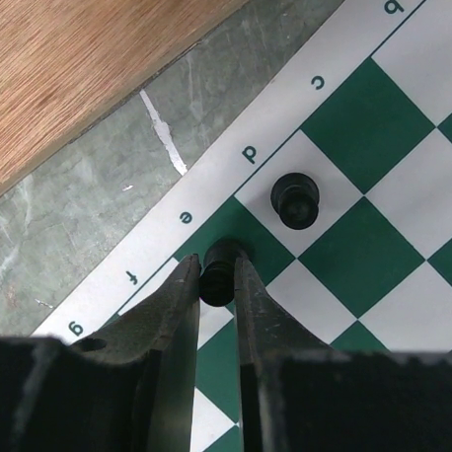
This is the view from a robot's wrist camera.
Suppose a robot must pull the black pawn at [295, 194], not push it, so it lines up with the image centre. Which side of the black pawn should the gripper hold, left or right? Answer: left
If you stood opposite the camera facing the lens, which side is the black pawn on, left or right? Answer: left
